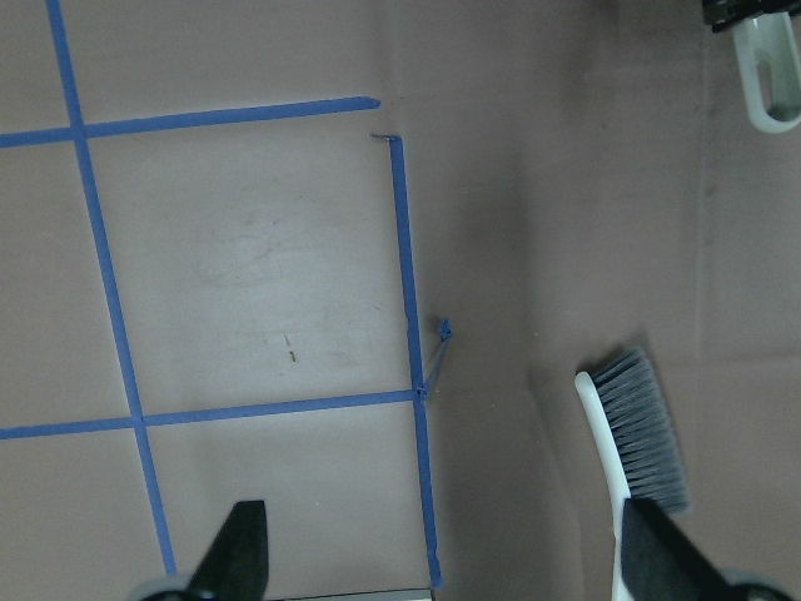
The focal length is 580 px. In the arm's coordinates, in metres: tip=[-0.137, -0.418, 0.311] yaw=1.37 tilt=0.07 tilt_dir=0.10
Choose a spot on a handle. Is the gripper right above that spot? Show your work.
Handle: pixel (766, 49)
Spot straight below the gripper: (412, 302)
Offset right in the image ~ 0.234 m
Offset up in the image ~ 0.175 m
Image right, in the arm's axes = (cos(yaw), sin(yaw)) = (cos(1.37), sin(1.37)) = (0.199, 0.980)
Image up, in the arm's axes = (-sin(yaw), cos(yaw)) = (-0.980, 0.199)
Move = offset right * image right + offset up * image up = 0.234 * (0.199, 0.980) + 0.175 * (-0.980, 0.199) = (-0.125, 0.264) m
New position = tip + move = (-0.137, -0.418) + (-0.125, 0.264) = (-0.262, -0.154) m
Length of the move = sqrt((-0.125)**2 + 0.264**2) = 0.292 m
Lined up (within 0.02 m)? 0.292 >= 0.02, so no
